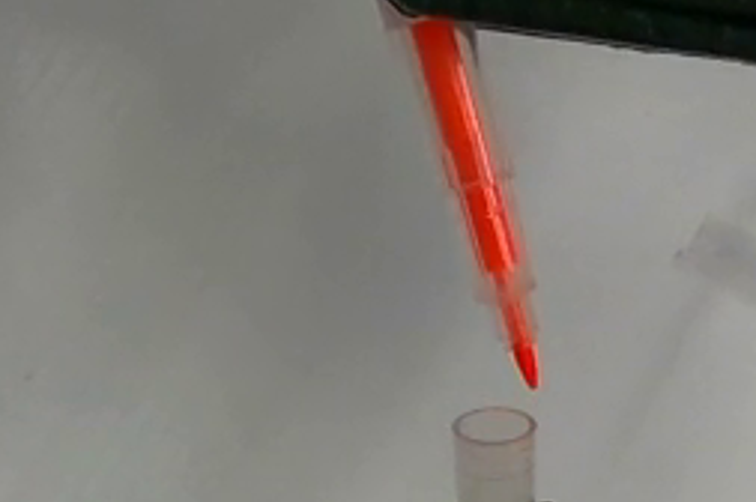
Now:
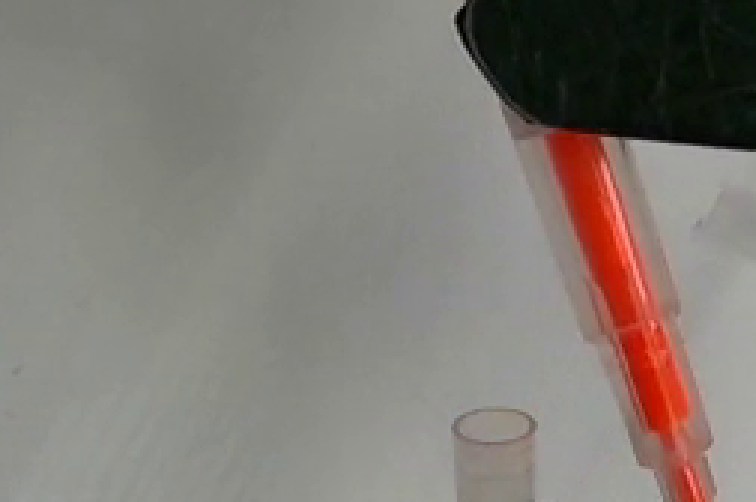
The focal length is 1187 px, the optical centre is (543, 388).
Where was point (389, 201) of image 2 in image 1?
[388, 224]
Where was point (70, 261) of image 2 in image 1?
[84, 272]
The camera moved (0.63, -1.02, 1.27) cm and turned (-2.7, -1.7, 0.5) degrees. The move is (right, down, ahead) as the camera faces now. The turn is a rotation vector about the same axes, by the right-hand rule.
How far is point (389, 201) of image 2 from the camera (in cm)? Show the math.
Same point in image 1: (388, 224)
Lens distortion: small
Without the rotation = (388, 224) rotated by (2.7, 1.7, -0.5) degrees = (421, 168)
Shift in y = 168 - 201 = -33 px
Pixels from centre = 168 - 388 = -220 px
Depth = (focal length * move down - pixels from centre * move ahead) / shift = (1187 * (-1.02) - (-220) * 1.27) / (-33) = (-1210.74 - (-279.4)) / (-33) = -931.34 / (-33) = 28.2 cm
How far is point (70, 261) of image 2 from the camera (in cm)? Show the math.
Same point in image 1: (84, 272)
Lens distortion: small
Without the rotation = (84, 272) rotated by (2.7, 1.7, -0.5) degrees = (120, 221)
Shift in x = 120 - 70 = 50 px
Pixels from centre = 120 - 543 = -423 px
Depth = (focal length * move right - pixels from centre * move ahead) / shift = (1187 * 0.63 - (-423) * 1.27) / 50 = (747.81 - (-537.21)) / 50 = 1285.02 / 50 = 25.7 cm
